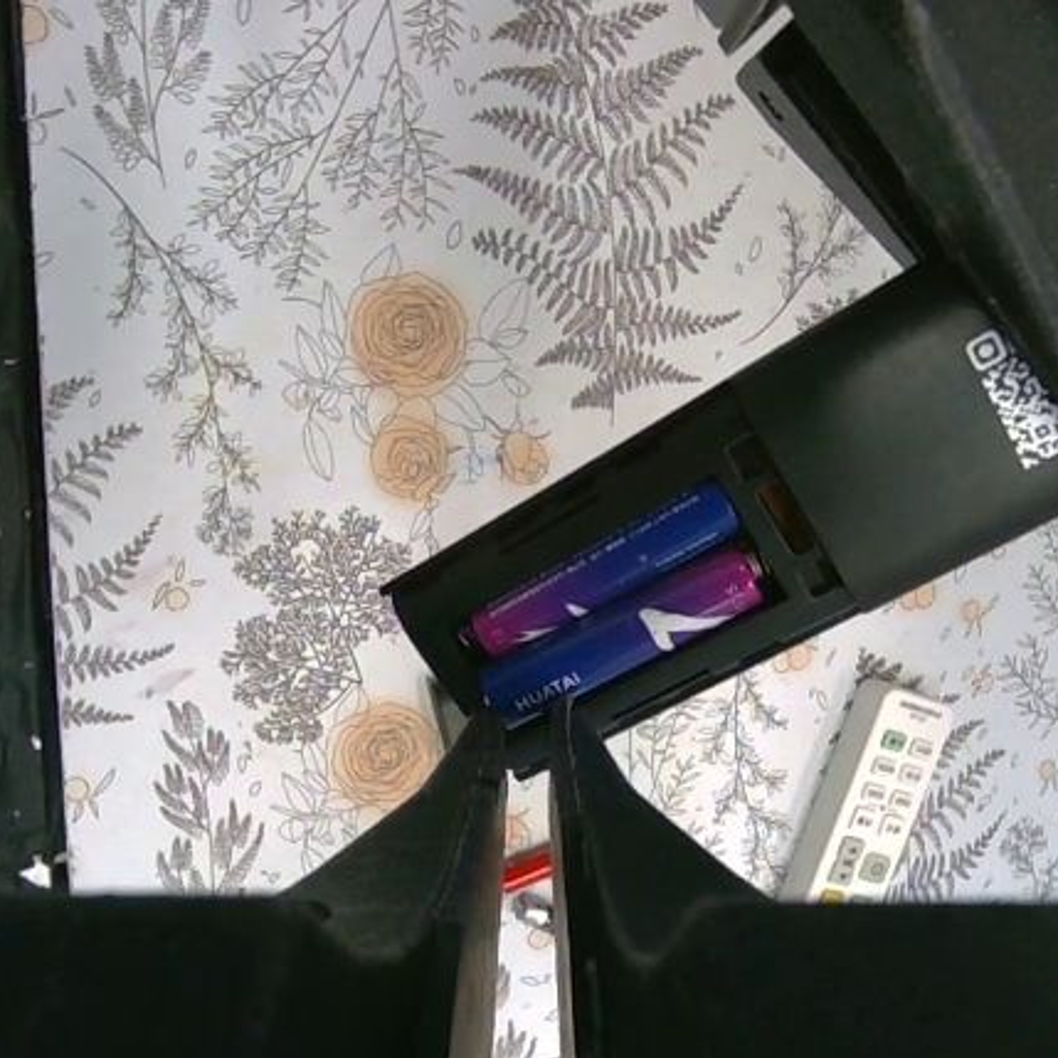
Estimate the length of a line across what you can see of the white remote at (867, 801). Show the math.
Physical size ≈ 4.0 cm
Edges: (820, 784), (915, 820)
Apparent size = √((915 − 820)² + (820 − 784)²) = 102 px
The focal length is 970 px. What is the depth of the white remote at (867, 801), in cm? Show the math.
Distance = focal length × physical size ÷ apparent size = 970 × 4.0 ÷ 102 = 38.0 cm
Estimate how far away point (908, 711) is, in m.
0.378
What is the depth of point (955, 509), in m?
0.128
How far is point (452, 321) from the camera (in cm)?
32.5
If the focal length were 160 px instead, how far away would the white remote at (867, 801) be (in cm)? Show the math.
Distance = focal length × physical size ÷ apparent size = 160 × 4.0 ÷ 102 = 6.3 cm
